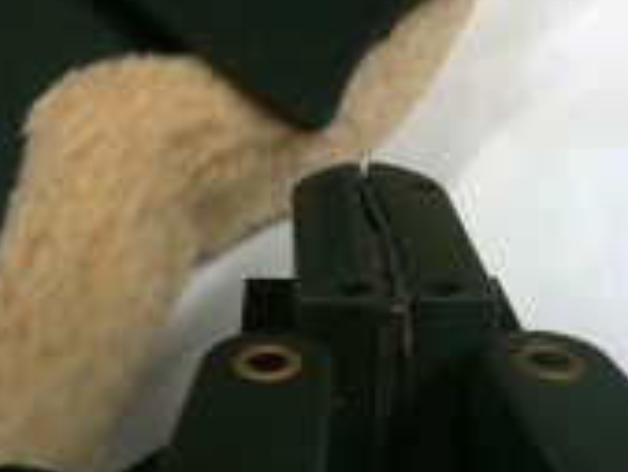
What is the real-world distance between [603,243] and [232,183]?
0.227 ft

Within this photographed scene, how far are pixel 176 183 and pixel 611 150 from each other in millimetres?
88

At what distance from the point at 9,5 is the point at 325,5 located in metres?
0.052

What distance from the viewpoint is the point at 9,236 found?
10.6 centimetres

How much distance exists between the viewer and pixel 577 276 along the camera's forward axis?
142 mm

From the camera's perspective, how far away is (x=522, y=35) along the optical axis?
171 mm

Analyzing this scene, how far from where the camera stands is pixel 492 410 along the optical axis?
0.237ft

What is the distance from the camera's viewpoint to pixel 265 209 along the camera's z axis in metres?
0.130

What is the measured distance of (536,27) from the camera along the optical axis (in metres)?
0.173

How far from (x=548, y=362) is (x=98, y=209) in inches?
2.38

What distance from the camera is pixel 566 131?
0.159m

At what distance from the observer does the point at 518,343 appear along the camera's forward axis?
77mm

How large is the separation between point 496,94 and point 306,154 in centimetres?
5.6

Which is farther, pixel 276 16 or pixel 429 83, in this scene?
pixel 429 83

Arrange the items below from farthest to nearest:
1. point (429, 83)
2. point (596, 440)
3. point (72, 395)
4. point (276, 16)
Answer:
point (429, 83), point (276, 16), point (72, 395), point (596, 440)

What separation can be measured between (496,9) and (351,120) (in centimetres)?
6.6

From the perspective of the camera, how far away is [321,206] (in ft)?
0.314

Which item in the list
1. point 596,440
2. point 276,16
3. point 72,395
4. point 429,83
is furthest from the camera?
point 429,83

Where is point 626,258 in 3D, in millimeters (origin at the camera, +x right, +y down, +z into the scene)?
(55, 4, 145)

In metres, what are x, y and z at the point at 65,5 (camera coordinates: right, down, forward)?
(-0.041, -0.038, 0.131)

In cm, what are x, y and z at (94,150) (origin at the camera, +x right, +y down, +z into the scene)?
(-3.0, -1.2, 11.0)

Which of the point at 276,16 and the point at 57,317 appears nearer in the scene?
the point at 57,317
